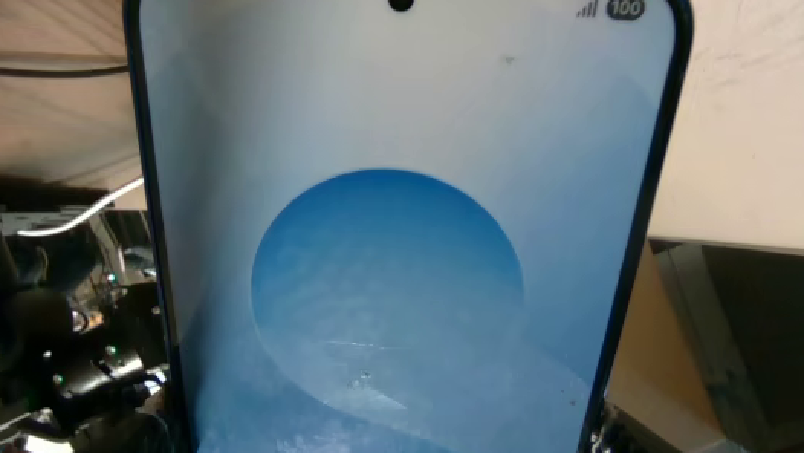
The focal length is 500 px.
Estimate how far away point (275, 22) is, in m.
0.07
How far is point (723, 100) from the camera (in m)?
0.60
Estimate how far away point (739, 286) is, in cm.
86.8
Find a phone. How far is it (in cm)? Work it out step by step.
Position in the image: (405, 126)
Endpoints: (156, 249), (639, 249)
Span in the image = 639 - 156 = 483 px
Actual span ≈ 7.9 cm
Depth = focal length * actual span / span in the image = 500 * 7.9 / 483 = 8.2 cm
